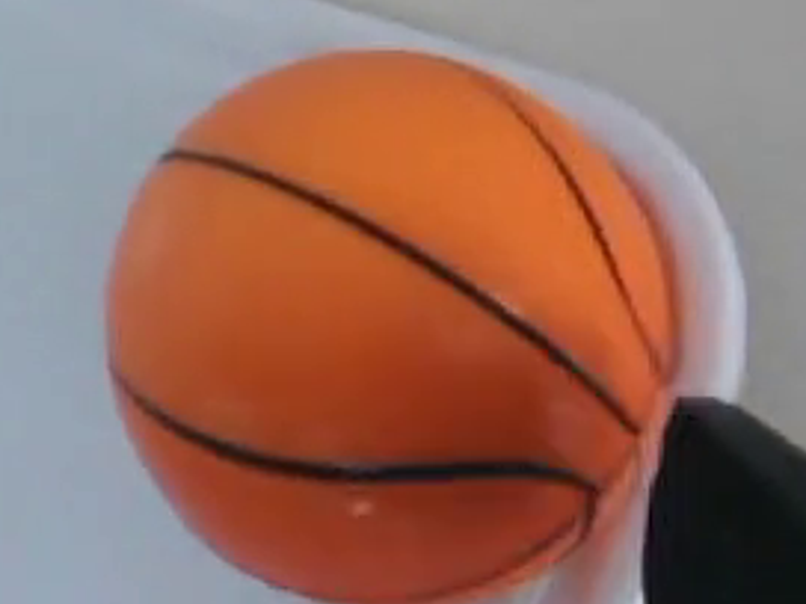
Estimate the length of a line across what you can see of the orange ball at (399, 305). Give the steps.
Actual size ≈ 5.6 cm
Opposite edges: (293, 593), (487, 71)
Size in pixels = √((487 − 293)² + (593 − 71)²) = 557 px
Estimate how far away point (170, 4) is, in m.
0.247
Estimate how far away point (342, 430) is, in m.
0.132
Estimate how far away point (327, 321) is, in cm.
13.3
